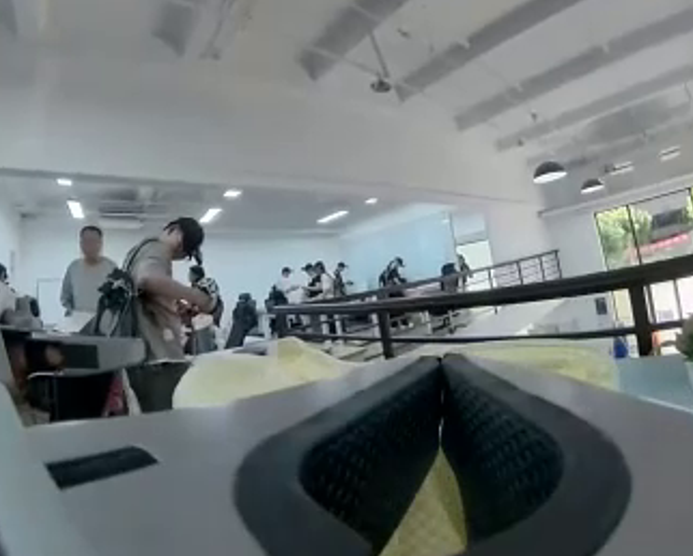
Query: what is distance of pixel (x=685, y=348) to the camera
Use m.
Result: 0.48 m
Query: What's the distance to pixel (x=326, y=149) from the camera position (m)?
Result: 3.64 m
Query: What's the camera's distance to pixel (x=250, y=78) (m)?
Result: 3.15 m
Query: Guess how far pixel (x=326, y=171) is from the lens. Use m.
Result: 3.64 m
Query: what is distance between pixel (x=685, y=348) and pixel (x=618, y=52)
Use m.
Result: 4.68 m
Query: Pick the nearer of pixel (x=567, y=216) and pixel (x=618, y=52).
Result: pixel (x=618, y=52)
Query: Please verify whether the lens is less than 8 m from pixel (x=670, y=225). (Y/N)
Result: Y
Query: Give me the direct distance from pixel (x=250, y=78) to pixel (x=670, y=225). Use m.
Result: 7.41 m
